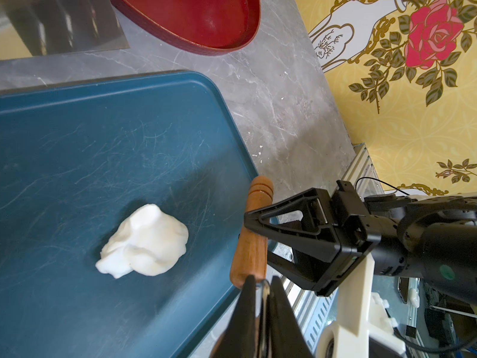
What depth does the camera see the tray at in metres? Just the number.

0.183

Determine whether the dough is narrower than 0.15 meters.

Yes

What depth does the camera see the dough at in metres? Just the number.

0.192

